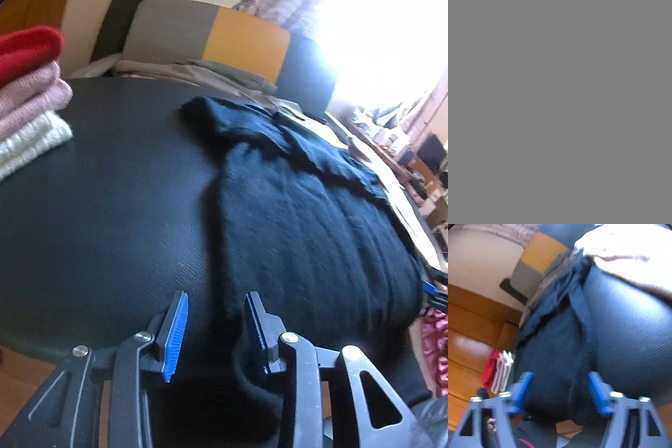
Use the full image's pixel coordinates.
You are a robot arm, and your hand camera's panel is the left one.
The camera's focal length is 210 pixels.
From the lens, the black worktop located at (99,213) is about 0.150 m away.
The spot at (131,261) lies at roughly 0.136 m from the camera.
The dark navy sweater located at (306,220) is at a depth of 0.211 m.
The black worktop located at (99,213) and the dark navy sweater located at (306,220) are 0.197 m apart.
